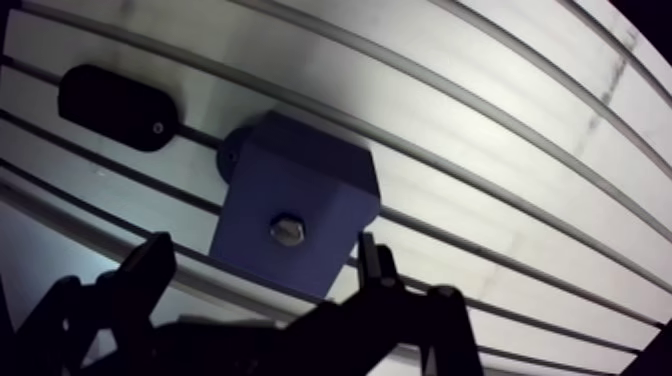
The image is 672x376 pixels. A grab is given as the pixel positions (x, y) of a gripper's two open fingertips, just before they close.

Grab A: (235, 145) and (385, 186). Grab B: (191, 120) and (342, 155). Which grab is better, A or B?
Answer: A

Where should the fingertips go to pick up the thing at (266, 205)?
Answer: [[221, 175], [359, 230]]

